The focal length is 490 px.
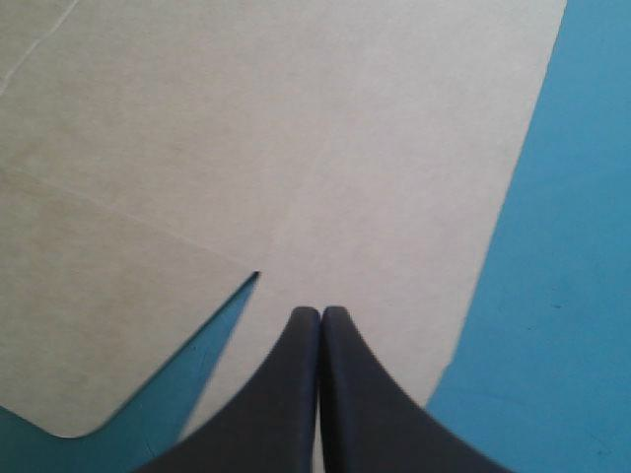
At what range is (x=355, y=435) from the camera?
0.068m

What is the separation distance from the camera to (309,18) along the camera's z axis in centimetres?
28.8

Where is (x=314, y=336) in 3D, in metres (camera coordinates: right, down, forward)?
(0.000, 0.025, 0.101)

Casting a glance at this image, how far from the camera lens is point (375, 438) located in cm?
6.8

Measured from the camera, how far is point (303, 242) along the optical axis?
0.756ft

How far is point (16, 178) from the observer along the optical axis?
0.244 m

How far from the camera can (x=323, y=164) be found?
9.80 inches

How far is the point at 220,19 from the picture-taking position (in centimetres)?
28.5

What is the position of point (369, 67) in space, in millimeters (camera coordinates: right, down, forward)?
(31, -82, 274)

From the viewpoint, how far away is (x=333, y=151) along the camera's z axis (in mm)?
251

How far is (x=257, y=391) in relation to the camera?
81 millimetres

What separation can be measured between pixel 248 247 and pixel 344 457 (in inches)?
6.65

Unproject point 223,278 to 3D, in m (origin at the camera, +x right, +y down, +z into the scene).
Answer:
(-0.042, 0.030, 0.223)

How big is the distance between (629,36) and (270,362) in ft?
0.999
